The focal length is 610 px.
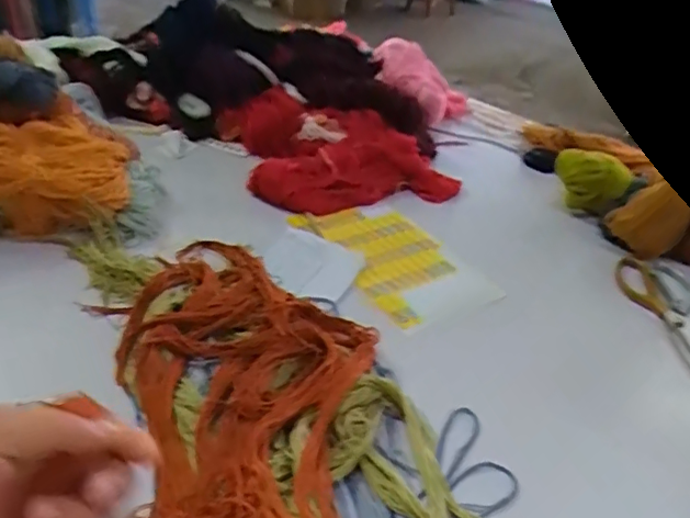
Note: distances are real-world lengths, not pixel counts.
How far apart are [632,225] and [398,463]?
48.5cm

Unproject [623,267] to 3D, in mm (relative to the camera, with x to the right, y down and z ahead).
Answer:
(358, 11, 789)

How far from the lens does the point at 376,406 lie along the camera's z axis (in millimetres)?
538

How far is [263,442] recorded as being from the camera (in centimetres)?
47.8

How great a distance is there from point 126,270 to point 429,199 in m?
0.444

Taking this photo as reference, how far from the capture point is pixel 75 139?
72.0 cm

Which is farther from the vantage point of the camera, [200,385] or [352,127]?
[352,127]

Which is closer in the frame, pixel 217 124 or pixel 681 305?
pixel 681 305

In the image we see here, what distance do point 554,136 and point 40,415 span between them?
38.28 inches

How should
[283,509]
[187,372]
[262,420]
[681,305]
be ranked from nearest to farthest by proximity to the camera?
1. [283,509]
2. [262,420]
3. [187,372]
4. [681,305]

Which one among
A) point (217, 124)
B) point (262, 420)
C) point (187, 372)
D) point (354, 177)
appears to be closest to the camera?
point (262, 420)

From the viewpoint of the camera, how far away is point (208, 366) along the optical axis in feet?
1.838

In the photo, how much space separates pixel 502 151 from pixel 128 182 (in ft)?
2.115

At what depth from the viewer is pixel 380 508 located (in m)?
0.472

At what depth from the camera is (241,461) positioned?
466 millimetres

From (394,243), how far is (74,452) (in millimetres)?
534

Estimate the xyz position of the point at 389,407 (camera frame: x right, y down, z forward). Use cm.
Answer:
(4.0, 13.3, 54.9)

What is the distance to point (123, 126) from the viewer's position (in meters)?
0.973

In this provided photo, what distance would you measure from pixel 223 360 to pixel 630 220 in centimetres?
55.3

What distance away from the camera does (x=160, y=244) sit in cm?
75.0

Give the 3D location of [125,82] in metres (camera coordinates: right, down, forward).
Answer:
(-0.362, -0.290, 1.012)

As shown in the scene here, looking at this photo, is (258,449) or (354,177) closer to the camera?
(258,449)

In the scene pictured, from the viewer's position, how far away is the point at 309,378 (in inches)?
21.16
